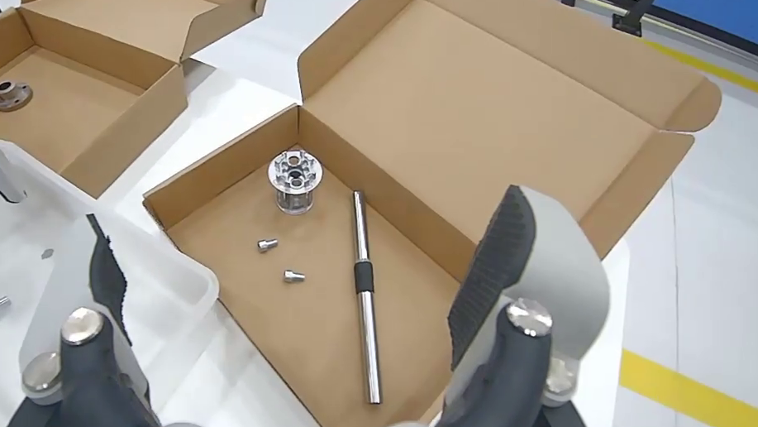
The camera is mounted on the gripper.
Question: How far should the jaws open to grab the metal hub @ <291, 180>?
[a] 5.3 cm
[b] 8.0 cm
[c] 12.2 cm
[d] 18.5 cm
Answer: a

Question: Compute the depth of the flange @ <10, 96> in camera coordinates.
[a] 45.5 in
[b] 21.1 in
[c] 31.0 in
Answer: b

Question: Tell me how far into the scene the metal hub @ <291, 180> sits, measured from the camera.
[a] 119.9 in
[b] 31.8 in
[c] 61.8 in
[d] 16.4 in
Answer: d

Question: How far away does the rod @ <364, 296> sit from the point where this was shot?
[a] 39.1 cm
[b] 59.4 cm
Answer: a

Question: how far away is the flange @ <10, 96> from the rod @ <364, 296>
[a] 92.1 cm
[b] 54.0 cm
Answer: b

